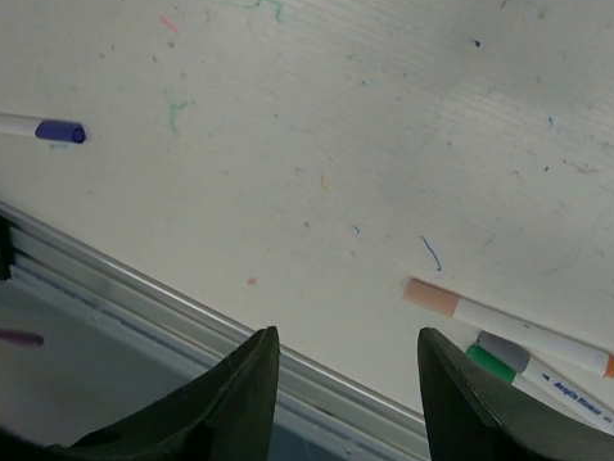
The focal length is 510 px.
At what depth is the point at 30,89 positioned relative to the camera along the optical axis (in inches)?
13.27

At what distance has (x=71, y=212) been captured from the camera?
1.288 feet

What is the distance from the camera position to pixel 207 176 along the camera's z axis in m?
0.315

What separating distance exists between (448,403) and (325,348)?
26.3 cm

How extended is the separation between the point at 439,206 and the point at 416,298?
61 mm

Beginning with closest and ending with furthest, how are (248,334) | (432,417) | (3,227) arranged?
(432,417) → (248,334) → (3,227)

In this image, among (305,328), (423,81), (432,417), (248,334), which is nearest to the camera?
(432,417)

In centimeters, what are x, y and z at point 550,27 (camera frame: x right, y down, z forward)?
(9.8, -8.2, 19.4)

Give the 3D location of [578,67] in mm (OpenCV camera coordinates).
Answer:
(112, -67, 197)

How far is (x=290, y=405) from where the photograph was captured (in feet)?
1.337

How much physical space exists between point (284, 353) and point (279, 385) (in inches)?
1.52

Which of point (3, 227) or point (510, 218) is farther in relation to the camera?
point (3, 227)

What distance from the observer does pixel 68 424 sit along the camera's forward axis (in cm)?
60.5

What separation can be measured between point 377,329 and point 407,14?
7.67 inches

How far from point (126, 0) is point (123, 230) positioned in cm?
16.6

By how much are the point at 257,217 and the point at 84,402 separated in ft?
1.212

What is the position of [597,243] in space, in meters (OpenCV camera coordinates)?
(0.142, 0.006, 0.234)

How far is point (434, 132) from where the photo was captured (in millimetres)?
239

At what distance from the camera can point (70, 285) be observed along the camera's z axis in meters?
0.446

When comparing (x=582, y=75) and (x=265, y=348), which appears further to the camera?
(x=582, y=75)

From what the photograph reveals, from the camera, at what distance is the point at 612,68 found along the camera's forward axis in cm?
19.2

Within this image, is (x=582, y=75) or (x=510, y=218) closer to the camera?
(x=582, y=75)

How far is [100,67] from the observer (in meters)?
0.303
